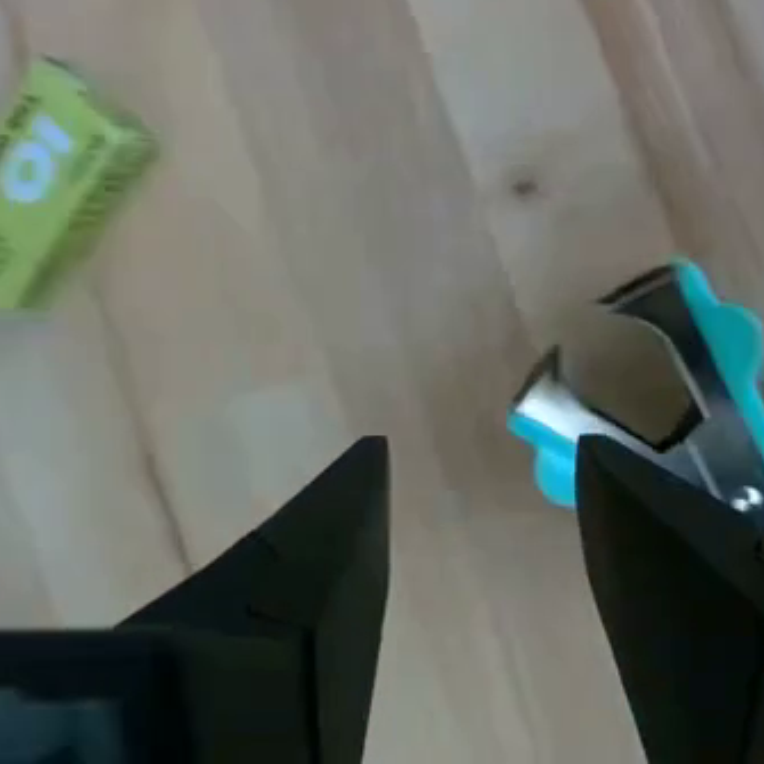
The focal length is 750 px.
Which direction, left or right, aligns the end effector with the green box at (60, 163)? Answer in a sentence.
Relative to the gripper, the green box at (60, 163) is on the left.
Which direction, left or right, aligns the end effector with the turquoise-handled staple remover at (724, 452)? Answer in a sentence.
Relative to the gripper, the turquoise-handled staple remover at (724, 452) is on the right.
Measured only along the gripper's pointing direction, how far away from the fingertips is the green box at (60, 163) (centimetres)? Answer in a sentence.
Along the gripper's pointing direction, the green box at (60, 163) lies ahead of the fingertips by 6.5 centimetres.
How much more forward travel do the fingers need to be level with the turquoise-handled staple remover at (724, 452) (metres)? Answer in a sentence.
Counting only the direction the gripper points, the turquoise-handled staple remover at (724, 452) is ahead of the jaw tips by 0.015 metres.
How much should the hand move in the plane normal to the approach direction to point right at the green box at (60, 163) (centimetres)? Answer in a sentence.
In the gripper frame, pointing the fingers straight at the green box at (60, 163) calls for a shift of 8.9 centimetres left and 3.8 centimetres up.
